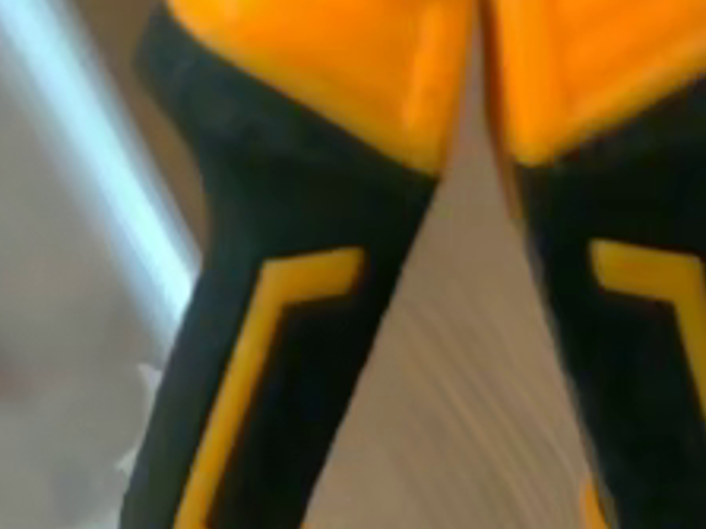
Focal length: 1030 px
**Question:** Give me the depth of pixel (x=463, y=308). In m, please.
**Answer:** 0.396 meters

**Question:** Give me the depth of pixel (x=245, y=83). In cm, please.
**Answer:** 6.3 centimeters

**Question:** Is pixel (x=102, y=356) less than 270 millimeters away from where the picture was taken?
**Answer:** no

